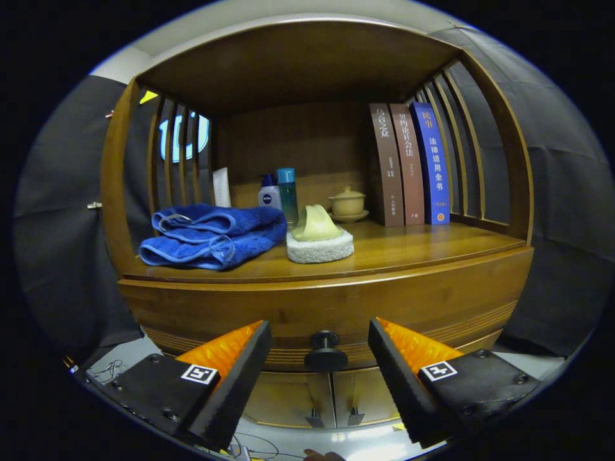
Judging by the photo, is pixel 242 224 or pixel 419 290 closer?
pixel 419 290

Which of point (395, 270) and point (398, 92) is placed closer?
point (395, 270)

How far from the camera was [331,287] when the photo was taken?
0.163 metres

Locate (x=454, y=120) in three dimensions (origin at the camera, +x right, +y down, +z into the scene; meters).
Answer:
(0.263, -0.239, 0.259)

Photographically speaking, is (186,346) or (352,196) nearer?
(186,346)

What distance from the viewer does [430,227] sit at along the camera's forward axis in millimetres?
306

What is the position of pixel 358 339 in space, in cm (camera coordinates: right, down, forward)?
(4.6, 11.7, 16.7)

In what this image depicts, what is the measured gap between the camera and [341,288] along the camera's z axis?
16.3cm

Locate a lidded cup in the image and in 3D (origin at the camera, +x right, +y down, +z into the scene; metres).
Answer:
[347, 203], at (0.079, -0.061, 0.411)

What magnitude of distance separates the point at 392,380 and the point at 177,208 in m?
0.359

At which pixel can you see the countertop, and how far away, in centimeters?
(417, 253), 19.9 centimeters

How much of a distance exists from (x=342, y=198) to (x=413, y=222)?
14.8 centimetres

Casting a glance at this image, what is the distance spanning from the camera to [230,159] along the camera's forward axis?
1.654ft

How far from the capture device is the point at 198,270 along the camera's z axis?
208 millimetres

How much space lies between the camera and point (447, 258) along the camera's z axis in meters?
0.169

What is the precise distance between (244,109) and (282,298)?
0.547 metres

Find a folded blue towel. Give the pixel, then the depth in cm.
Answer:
[212, 237], 23.1 cm

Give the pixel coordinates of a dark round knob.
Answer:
(325,350)

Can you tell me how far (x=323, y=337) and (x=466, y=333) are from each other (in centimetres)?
16.4

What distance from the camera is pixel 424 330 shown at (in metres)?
0.163

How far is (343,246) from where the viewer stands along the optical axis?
0.212m
